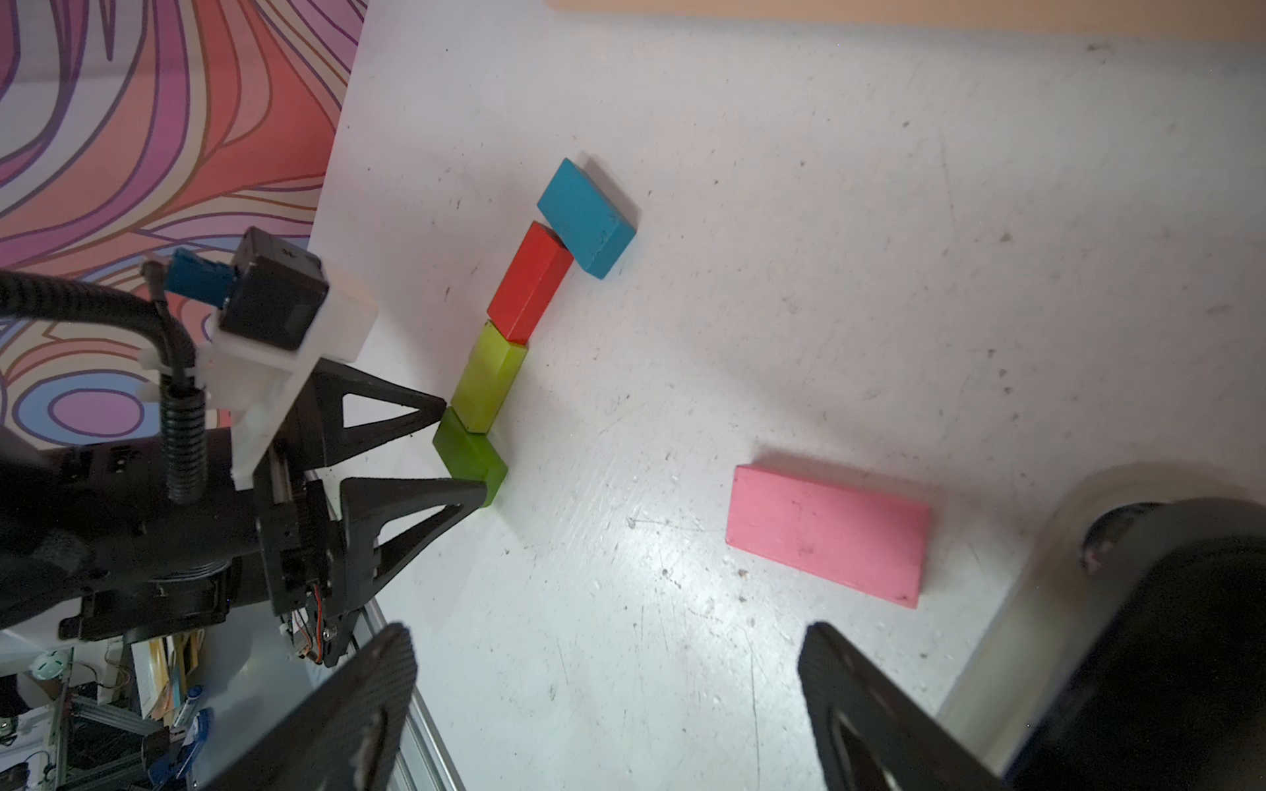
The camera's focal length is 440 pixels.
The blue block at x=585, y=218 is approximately 0.03 m in width.
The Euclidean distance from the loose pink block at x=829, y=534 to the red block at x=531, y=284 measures 0.19 m.
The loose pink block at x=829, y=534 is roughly 0.03 m across.
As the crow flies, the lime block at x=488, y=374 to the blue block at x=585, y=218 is 0.10 m.
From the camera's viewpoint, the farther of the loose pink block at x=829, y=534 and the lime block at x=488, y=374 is the lime block.
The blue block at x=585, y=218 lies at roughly 0.23 m from the camera.
